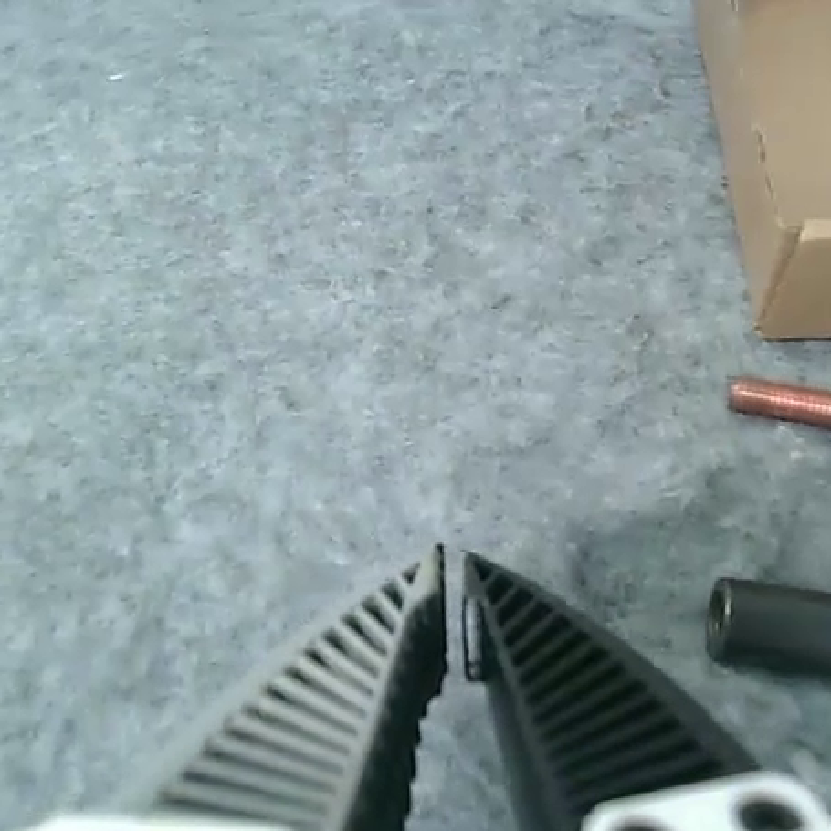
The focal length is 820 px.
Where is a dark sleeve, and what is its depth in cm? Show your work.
Pixel: (800, 631)
Edge pixels: (795, 674), (807, 589)
Apparent size = sqrt((807 - 795)^2 + (674 - 589)^2) = 86 px
Physical size: about 1.6 cm
Depth = focal length * physical size / apparent size = 820 * 1.6 / 86 = 15.3 cm
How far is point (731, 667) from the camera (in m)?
0.17
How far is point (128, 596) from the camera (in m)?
0.18
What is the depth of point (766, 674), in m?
0.17
